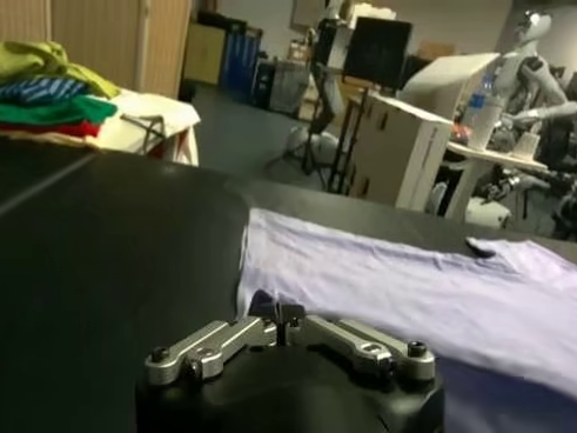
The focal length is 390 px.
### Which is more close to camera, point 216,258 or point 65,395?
point 65,395

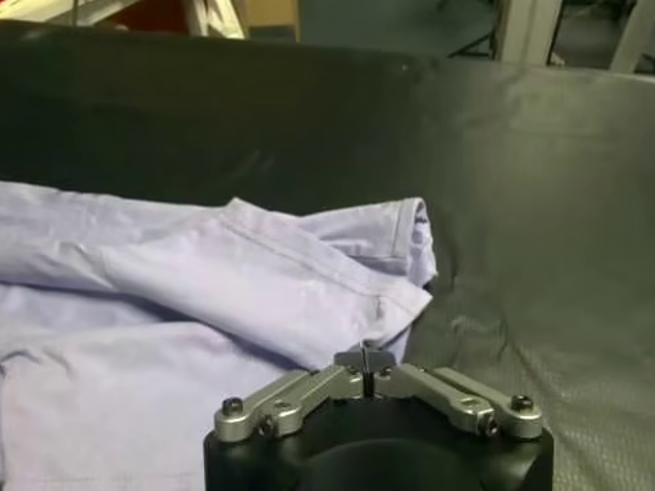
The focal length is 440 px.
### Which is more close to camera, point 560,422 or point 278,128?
point 560,422

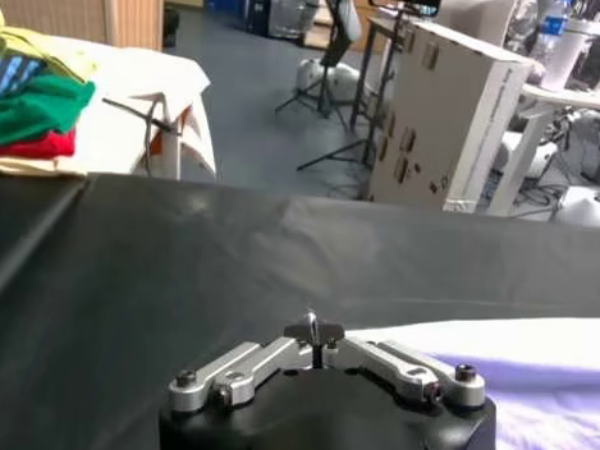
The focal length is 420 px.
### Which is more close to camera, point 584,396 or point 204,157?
point 584,396

